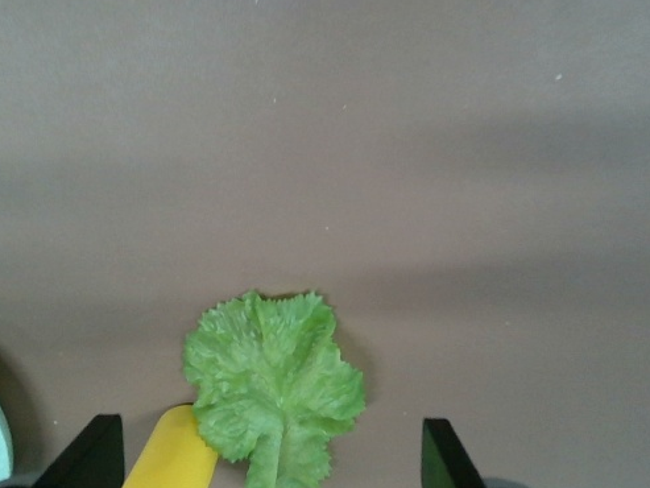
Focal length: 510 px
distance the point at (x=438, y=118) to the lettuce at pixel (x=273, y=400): 8.1 inches
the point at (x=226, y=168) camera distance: 12.0 inches
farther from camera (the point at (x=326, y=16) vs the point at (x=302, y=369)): The point at (x=302, y=369)
